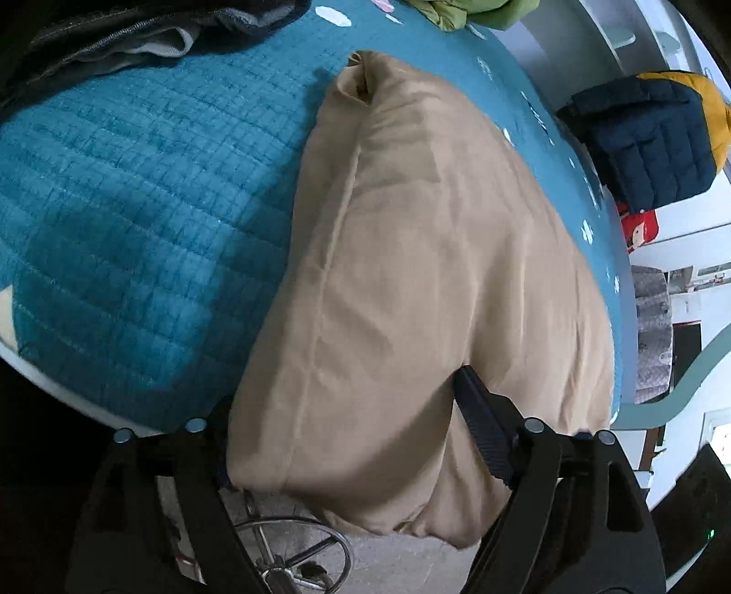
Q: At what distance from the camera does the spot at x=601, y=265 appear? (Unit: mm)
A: 637
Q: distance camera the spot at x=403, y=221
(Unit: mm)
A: 96
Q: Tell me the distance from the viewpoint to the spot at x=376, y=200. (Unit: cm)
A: 9.4
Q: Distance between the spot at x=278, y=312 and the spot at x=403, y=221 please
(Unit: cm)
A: 5.3
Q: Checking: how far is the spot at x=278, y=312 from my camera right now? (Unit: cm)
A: 8.3
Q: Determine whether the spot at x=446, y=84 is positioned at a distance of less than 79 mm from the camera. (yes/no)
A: no
